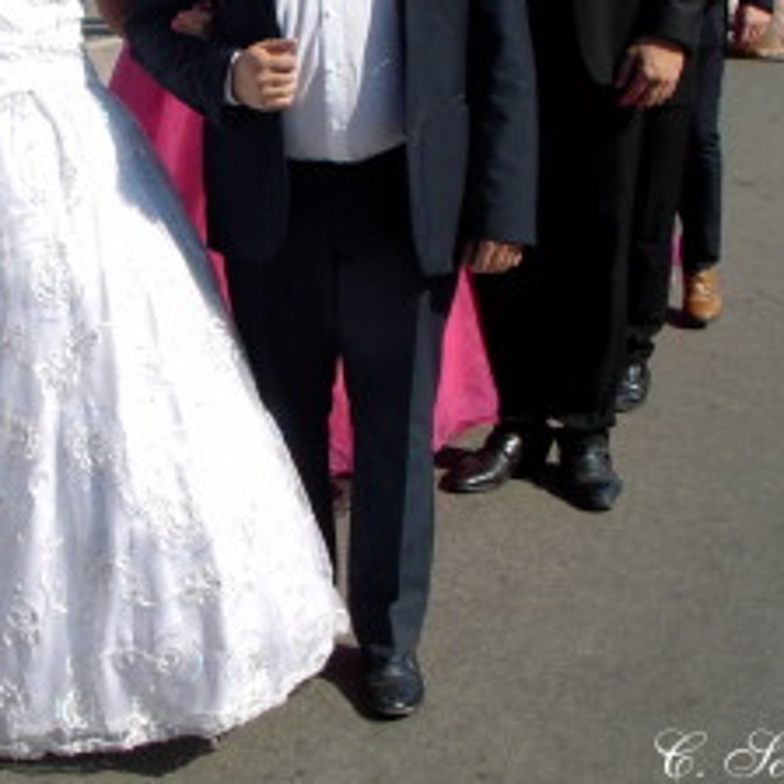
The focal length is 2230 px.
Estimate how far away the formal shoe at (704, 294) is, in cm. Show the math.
Opposite edges: (703, 268), (703, 328)
Physical span across the line of sight ≈ 17.2 cm
Span in pixels = 328 − 268 = 60 px
Distance from the camera = focal length × physical span ÷ span in pixels = 2230 × 17.2 ÷ 60 = 639.3 cm
